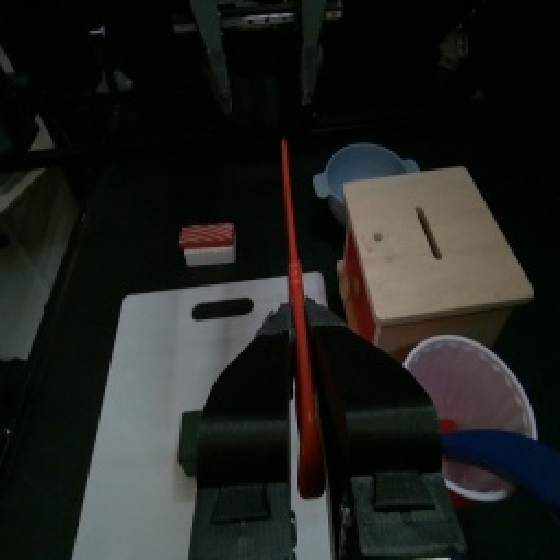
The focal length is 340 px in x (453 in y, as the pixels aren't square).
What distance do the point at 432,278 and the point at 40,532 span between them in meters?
0.390

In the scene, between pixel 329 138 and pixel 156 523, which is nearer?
pixel 156 523

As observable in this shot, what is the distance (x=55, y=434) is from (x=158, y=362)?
112 millimetres

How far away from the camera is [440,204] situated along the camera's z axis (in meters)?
0.348

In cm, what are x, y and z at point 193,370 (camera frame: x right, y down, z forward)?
(-9.8, 7.5, 37.9)

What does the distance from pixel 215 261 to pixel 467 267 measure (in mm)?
294

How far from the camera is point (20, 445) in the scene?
0.344 metres

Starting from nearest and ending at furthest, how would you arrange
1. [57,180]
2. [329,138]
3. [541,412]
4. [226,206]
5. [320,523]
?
[320,523]
[541,412]
[226,206]
[329,138]
[57,180]

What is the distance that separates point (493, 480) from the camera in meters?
0.239

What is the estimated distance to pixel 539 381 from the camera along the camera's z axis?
0.360 metres

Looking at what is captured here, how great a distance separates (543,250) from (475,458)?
0.319 metres

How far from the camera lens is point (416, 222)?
338 mm

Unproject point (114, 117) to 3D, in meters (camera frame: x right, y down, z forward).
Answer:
(-0.299, -0.219, 0.607)

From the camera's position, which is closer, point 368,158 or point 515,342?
point 515,342

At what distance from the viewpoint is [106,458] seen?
13.17 inches

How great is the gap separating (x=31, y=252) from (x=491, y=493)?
3.416ft

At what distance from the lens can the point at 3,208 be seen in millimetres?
764

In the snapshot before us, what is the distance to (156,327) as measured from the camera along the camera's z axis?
16.11 inches

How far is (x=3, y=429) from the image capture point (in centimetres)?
35.1

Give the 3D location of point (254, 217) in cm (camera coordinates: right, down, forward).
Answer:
(-4.0, -6.9, 49.8)

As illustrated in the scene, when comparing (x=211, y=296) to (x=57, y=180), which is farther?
(x=57, y=180)

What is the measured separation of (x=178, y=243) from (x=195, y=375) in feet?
0.532

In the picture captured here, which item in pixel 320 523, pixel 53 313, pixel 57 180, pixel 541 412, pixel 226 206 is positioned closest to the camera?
pixel 320 523
